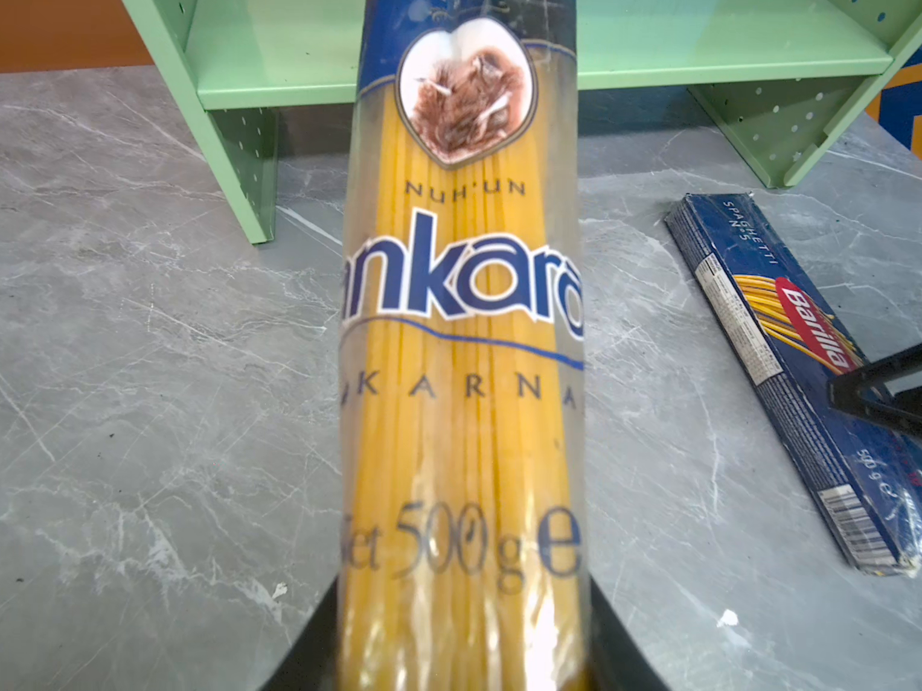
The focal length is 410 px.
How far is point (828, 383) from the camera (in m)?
0.223
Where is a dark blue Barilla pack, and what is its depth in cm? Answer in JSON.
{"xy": [898, 513], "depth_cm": 22.4}
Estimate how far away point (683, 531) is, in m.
0.248
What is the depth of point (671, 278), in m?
0.349
